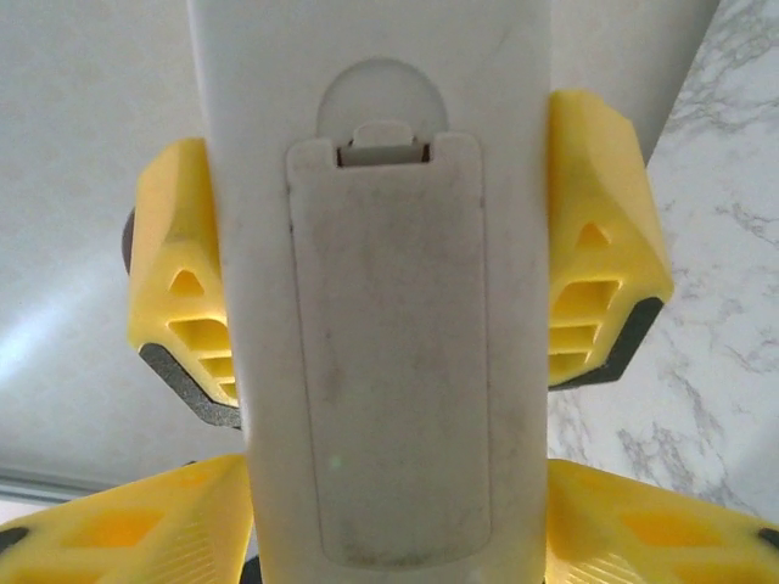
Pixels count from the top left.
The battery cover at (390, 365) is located 4 cm from the end effector's fingertips.
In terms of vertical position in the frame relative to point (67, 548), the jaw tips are further up.
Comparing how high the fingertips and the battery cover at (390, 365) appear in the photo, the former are lower.
